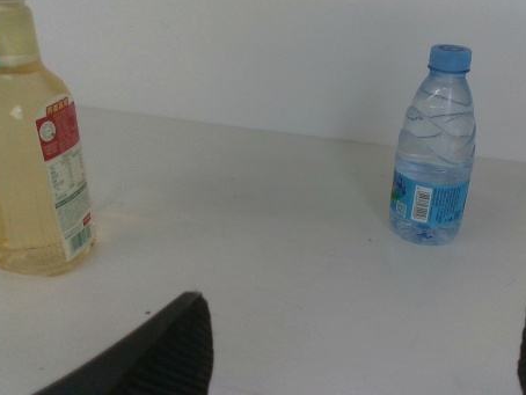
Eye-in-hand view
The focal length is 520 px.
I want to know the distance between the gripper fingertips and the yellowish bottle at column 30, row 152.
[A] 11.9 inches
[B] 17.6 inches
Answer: A
